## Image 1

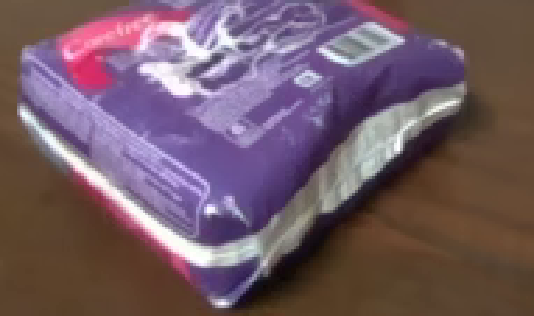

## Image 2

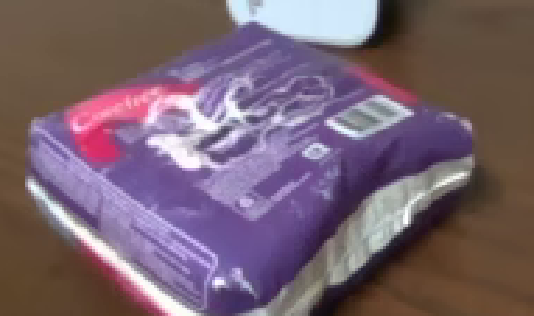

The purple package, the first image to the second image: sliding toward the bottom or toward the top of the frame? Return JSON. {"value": "toward the bottom"}
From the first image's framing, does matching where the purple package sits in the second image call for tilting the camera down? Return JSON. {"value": "no"}
